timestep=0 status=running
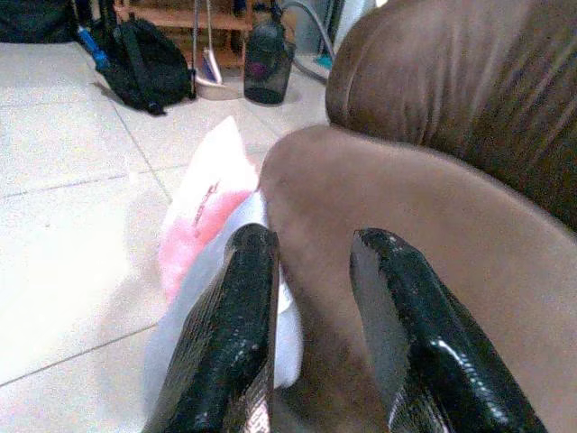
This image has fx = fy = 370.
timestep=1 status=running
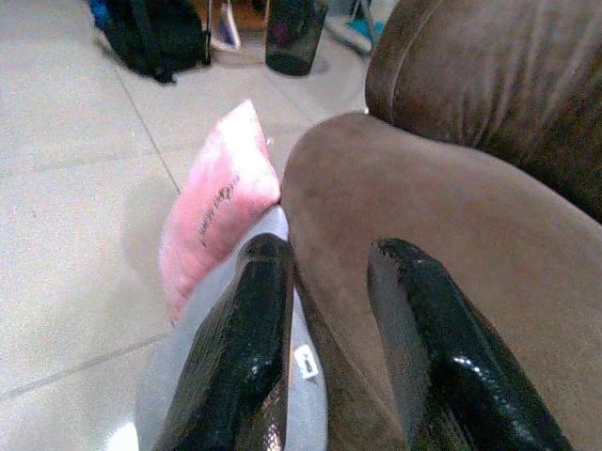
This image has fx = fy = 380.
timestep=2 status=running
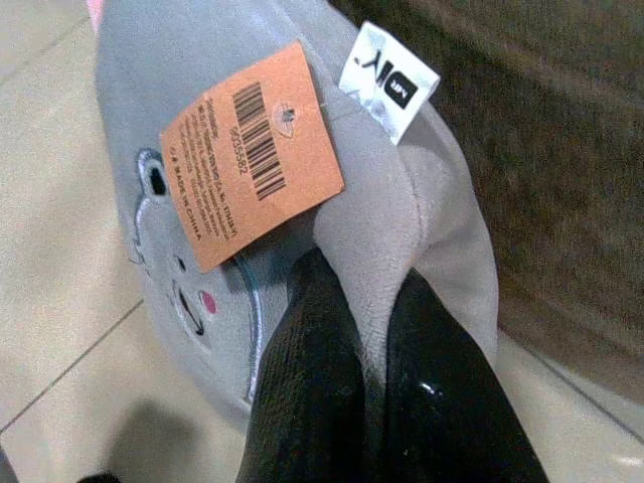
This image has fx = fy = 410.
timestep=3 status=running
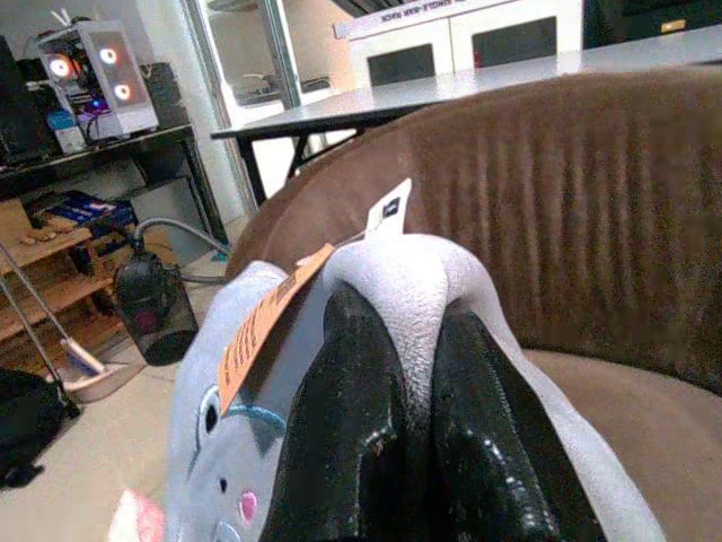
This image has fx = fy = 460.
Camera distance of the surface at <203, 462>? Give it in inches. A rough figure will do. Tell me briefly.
Its depth is about 5 inches.
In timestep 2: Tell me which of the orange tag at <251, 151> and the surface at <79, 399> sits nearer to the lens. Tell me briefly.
Pretty sure it's the orange tag at <251, 151>.
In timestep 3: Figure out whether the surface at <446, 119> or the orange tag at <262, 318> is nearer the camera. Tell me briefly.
The orange tag at <262, 318>.
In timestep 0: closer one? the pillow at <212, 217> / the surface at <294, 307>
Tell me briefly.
Pretty sure it's the surface at <294, 307>.
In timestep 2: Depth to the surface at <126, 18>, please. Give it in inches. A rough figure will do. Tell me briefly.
Estimated at 5 inches.
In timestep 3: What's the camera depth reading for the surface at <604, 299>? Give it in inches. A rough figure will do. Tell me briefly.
23 inches from the camera.
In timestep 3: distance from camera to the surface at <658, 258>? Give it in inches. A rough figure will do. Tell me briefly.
I'd estimate 21 inches.
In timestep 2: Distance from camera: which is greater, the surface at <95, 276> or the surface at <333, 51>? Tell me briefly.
the surface at <95, 276>
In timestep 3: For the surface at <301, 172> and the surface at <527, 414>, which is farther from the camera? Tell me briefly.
The more distant is the surface at <301, 172>.
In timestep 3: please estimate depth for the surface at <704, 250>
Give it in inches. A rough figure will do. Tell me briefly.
Around 20 inches.
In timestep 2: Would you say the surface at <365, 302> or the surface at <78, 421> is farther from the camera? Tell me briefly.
The surface at <78, 421> is farther.
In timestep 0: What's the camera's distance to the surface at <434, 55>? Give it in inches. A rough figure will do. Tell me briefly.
That's 28 inches.
